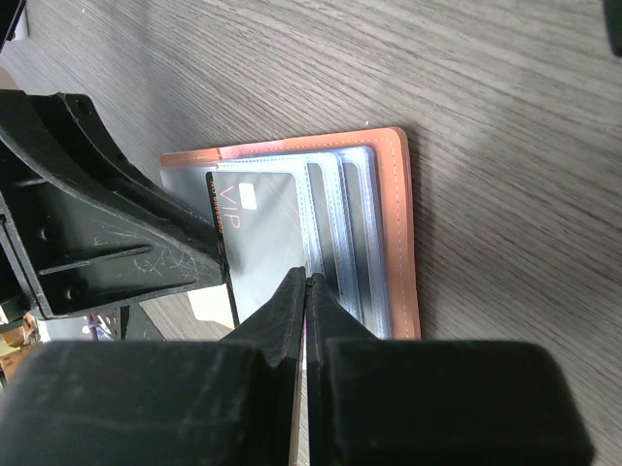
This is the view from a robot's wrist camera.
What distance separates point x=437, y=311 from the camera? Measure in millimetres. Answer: 133 mm
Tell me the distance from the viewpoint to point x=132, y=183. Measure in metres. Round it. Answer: 0.19 m
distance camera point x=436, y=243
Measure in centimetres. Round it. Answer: 13 cm
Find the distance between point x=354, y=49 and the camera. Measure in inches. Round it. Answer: 5 in
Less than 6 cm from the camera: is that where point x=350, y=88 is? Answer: no
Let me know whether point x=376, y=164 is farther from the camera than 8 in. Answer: no
